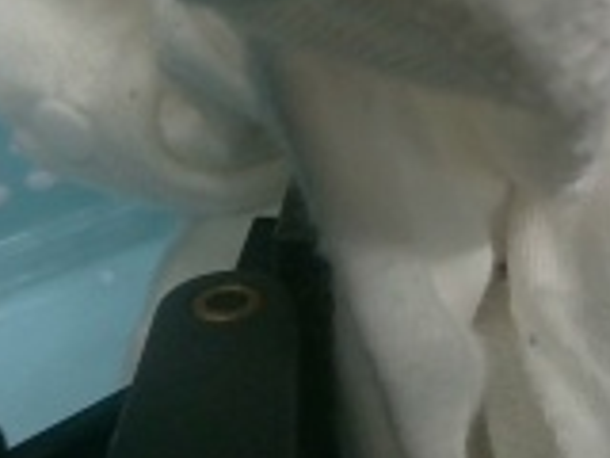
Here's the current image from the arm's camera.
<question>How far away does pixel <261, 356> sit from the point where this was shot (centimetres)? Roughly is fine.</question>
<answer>7</answer>
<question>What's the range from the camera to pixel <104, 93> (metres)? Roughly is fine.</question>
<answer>0.09</answer>
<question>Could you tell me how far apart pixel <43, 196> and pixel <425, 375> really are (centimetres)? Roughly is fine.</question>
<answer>21</answer>
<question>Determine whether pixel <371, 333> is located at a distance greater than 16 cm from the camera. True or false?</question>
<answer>false</answer>
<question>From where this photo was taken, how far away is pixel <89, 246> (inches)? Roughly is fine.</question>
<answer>11</answer>
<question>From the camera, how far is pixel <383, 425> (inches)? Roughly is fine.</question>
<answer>3</answer>
